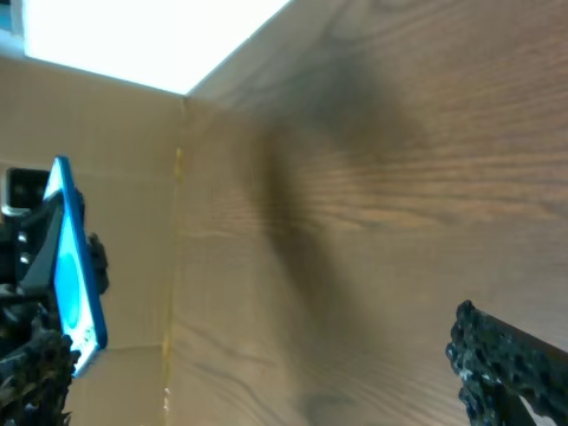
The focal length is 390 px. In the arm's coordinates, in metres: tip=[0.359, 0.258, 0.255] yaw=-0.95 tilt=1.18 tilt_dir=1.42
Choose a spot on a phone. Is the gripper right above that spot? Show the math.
Phone: pixel (68, 266)
Spot straight below the gripper: right of the image
Offset right in the image ≈ -0.210 m
Offset up in the image ≈ 0.042 m
Image right, in the arm's axes = (cos(yaw), sin(yaw)) = (cos(-0.95), sin(-0.95)) = (0.582, -0.813)
Image up, in the arm's axes = (-sin(yaw), cos(yaw)) = (0.813, 0.582)
Move = offset right * image right + offset up * image up = -0.210 * (0.582, -0.813) + 0.042 * (0.813, 0.582) = (-0.088, 0.195) m
Target = tip + move = (0.359, 0.258) + (-0.088, 0.195) = (0.271, 0.453) m
Distance to move = sqrt((-0.088)^2 + 0.195^2) = 0.214 m
Lined up (within 0.02 m)? 0.214 >= 0.02, so no
